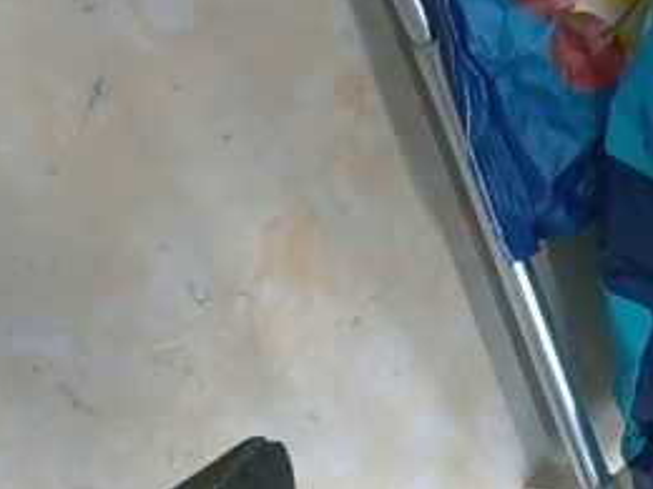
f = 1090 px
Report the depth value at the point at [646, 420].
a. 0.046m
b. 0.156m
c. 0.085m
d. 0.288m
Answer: d
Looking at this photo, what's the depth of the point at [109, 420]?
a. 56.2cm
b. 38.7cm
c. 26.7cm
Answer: c
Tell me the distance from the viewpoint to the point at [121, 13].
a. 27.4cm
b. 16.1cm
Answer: a
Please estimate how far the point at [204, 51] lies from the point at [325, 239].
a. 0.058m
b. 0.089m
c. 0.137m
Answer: a
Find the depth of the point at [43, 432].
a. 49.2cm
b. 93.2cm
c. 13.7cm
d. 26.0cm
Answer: d
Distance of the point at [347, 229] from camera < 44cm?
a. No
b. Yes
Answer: b
